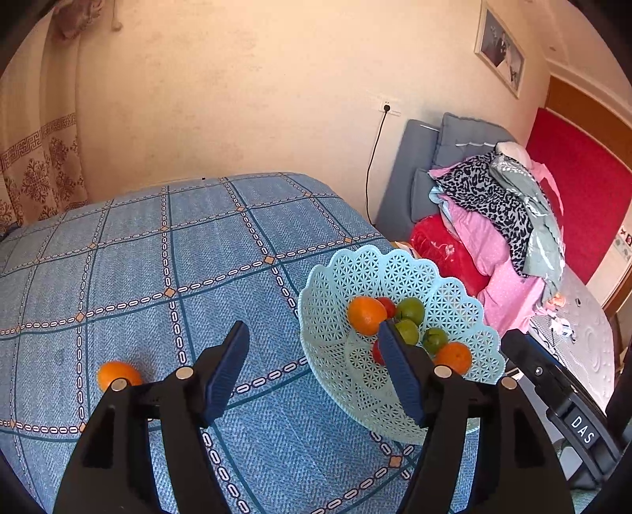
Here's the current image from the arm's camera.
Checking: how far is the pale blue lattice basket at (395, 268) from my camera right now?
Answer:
about 278 millimeters
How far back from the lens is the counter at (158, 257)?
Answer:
about 268 millimeters
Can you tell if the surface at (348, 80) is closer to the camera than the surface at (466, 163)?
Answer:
yes
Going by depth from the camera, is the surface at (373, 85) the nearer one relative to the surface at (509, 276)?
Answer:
no
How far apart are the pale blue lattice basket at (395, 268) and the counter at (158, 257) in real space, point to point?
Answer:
about 296 millimeters
